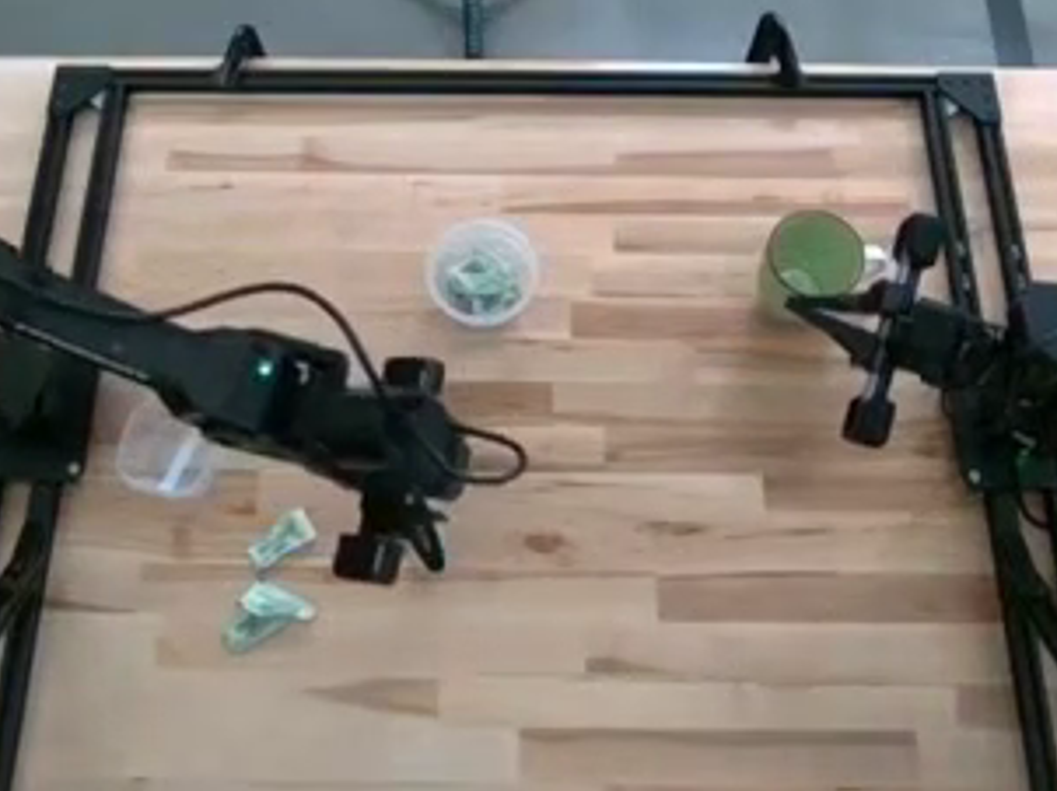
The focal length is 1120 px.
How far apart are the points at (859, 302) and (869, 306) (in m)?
0.010
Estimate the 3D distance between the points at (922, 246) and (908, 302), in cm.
5.0
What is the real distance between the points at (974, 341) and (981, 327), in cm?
1.2
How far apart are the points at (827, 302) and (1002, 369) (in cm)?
13.8
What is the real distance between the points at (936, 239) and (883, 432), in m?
0.155
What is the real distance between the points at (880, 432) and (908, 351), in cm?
7.8
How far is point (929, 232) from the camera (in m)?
0.867
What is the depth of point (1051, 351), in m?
0.784
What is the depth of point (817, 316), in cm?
89.4
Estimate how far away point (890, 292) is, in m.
0.876
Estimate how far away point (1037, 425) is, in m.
0.923
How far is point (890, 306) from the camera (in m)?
0.876
